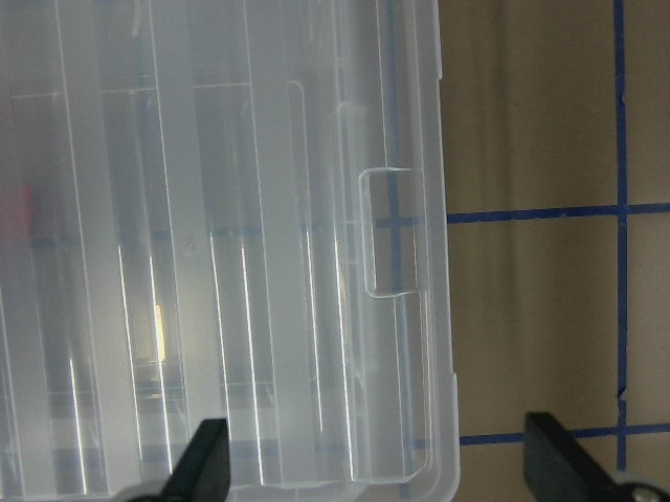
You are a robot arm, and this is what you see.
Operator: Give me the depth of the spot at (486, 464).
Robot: Somewhere near 53.1 cm.
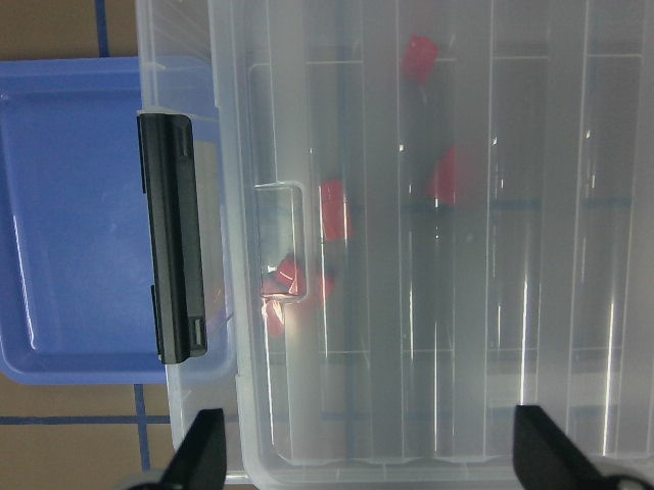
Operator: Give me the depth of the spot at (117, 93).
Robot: Somewhere near 47.7 cm.
